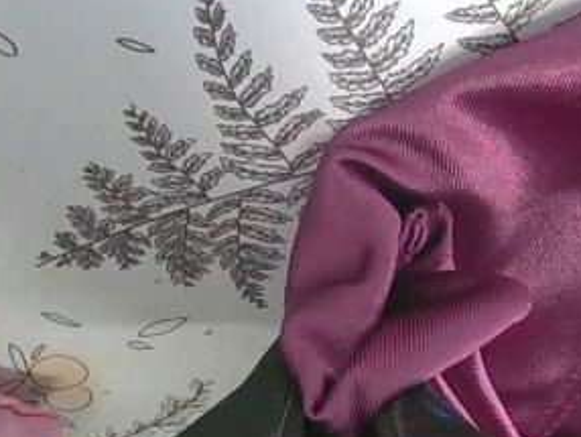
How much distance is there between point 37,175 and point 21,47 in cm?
2.1

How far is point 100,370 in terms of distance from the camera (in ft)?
0.51

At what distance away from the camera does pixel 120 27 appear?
0.11m

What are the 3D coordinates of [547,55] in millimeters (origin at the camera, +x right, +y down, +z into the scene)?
(40, -25, 122)

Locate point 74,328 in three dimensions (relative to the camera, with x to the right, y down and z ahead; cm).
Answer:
(-3.9, 2.0, 14.6)

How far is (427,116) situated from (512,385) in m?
0.08

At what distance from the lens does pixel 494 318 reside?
144 mm

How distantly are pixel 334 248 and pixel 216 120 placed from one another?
0.03 metres

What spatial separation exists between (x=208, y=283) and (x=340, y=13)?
5.5 cm

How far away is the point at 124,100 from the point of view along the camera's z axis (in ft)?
0.39

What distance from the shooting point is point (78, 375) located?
0.505ft

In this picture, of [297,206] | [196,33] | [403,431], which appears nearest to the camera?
[403,431]

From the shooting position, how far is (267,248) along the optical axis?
0.14m

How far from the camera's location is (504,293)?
147 mm

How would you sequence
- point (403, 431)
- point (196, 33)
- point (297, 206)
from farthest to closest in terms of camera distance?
point (297, 206) → point (196, 33) → point (403, 431)

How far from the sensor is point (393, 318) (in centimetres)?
13.4

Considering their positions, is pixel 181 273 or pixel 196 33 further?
pixel 181 273

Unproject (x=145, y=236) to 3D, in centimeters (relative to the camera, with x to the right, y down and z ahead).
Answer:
(-2.4, 0.3, 13.6)

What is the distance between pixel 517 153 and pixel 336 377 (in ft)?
0.16

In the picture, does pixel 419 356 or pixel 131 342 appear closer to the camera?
pixel 419 356

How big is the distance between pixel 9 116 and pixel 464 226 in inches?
3.06

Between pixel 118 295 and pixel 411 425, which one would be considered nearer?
pixel 411 425

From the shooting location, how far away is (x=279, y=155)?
0.13 metres
